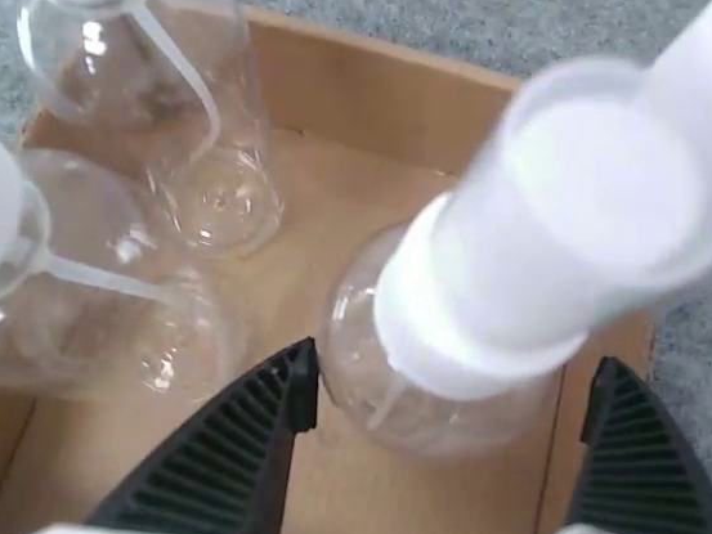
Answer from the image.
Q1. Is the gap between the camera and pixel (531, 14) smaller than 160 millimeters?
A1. no

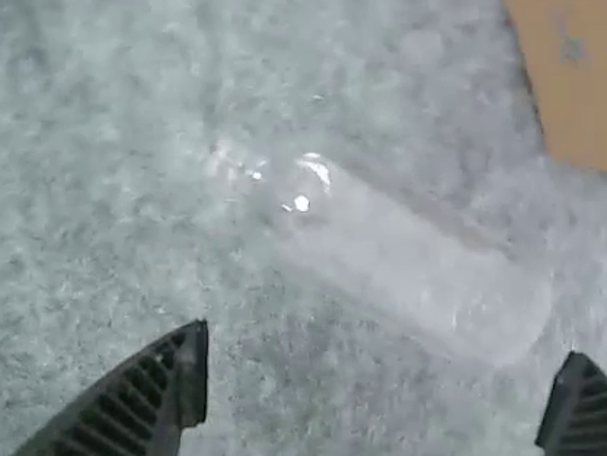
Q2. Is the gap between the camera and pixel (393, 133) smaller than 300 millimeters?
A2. yes

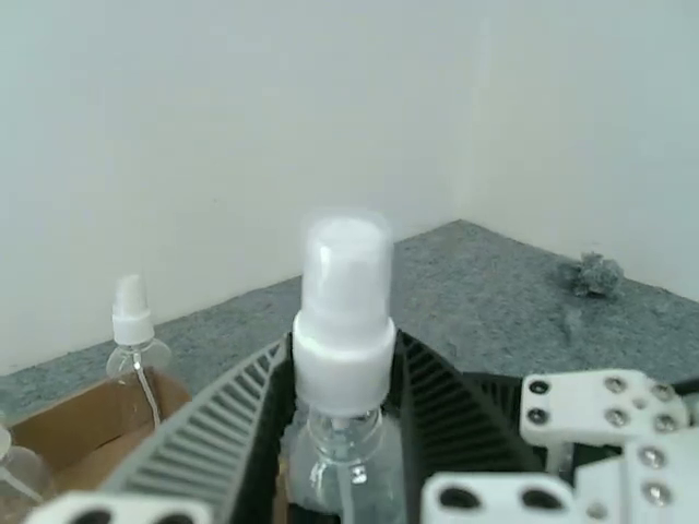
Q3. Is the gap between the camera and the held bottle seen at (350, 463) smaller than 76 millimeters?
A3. no

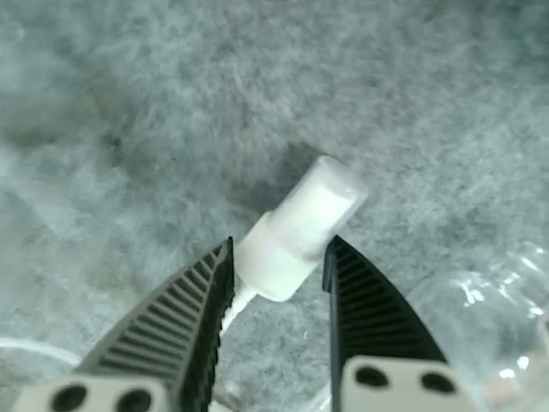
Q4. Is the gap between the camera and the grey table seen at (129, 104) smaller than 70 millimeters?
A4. no

